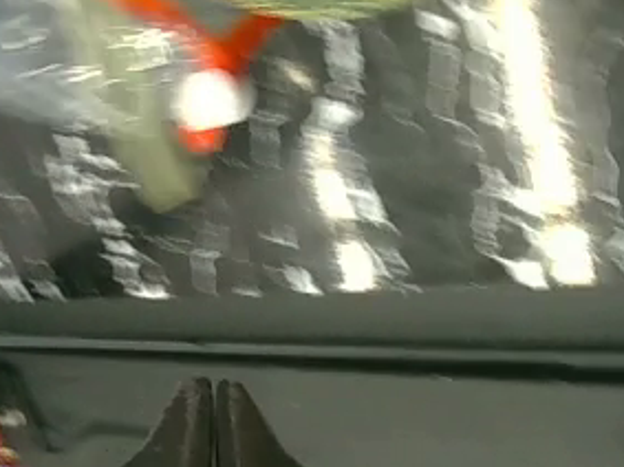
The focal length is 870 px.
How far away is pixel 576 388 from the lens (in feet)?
1.118

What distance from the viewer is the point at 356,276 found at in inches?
14.81

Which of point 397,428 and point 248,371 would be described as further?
point 248,371

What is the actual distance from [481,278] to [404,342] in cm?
5.3

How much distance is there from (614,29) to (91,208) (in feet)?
0.906

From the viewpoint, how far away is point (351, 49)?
1.082 ft

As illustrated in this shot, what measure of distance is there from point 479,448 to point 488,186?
0.123 m

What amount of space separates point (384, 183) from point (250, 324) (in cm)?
11.8

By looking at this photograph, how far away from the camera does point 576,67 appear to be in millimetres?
290

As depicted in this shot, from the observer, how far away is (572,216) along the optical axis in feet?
1.026

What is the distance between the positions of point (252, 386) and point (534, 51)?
22.9 cm

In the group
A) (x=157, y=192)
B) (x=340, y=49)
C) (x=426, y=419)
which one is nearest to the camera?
(x=340, y=49)

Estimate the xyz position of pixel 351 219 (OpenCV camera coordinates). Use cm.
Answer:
(1.6, -0.6, 36.4)

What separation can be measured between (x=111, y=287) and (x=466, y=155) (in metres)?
0.233

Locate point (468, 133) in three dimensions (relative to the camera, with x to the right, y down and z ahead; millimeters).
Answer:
(55, -36, 319)

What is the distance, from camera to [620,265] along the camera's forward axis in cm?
31.0

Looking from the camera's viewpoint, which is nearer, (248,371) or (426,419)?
(426,419)

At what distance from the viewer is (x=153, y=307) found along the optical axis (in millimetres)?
461

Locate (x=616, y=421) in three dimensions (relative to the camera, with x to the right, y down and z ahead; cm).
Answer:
(11.5, 7.2, 33.7)

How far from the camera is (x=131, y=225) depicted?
1.449ft

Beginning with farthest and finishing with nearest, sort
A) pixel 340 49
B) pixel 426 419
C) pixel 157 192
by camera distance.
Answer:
pixel 157 192
pixel 426 419
pixel 340 49

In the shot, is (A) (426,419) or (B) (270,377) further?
(B) (270,377)

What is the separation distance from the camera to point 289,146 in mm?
365
